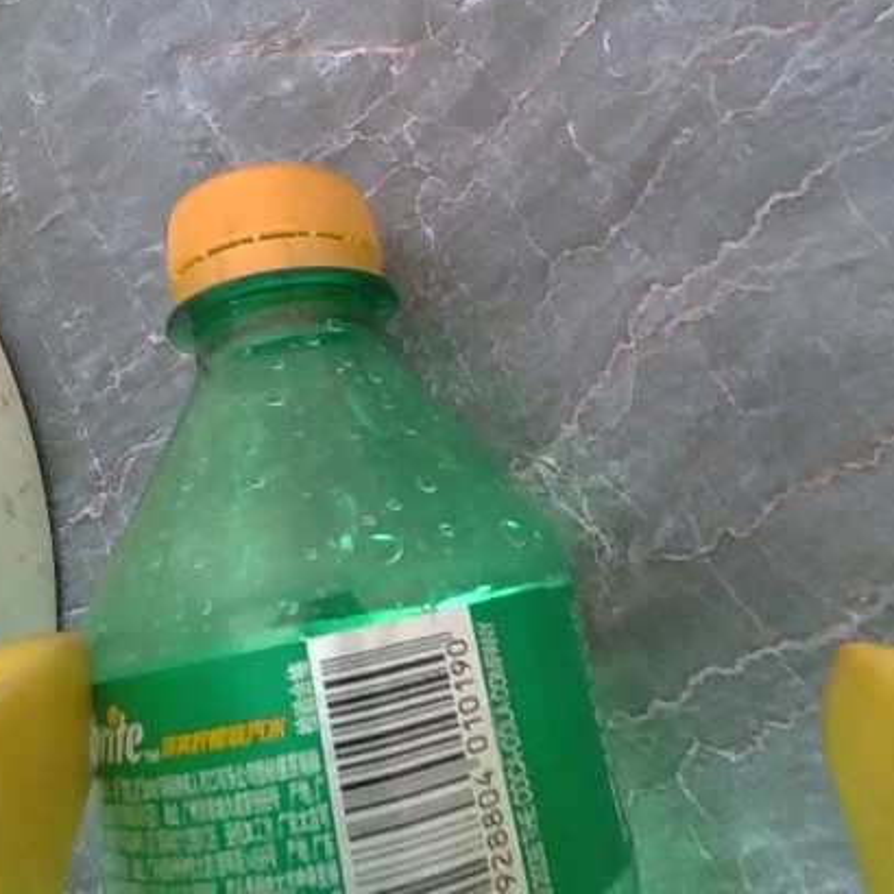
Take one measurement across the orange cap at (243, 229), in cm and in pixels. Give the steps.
Physical size ≈ 2.7 cm
Edges: (167, 241), (370, 211)
Size in pixels = √((370 − 167)² + (241 − 211)²) = 205 px
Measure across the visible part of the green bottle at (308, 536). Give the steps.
Physical size ≈ 4.9 cm
Edges: (118, 548), (547, 522)
Size in pixels = √((547 − 118)² + (548 − 522)²) = 430 px
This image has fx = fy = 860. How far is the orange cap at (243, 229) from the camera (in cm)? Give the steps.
Depth = focal length × physical size / size in pixels = 860 × 2.7 / 205 = 11.3 cm
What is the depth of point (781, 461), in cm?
11.9
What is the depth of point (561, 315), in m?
0.131
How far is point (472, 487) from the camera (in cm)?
9.7
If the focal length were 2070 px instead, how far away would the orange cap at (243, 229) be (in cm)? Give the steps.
Depth = focal length × physical size / size in pixels = 2070 × 2.7 / 205 = 27.3 cm
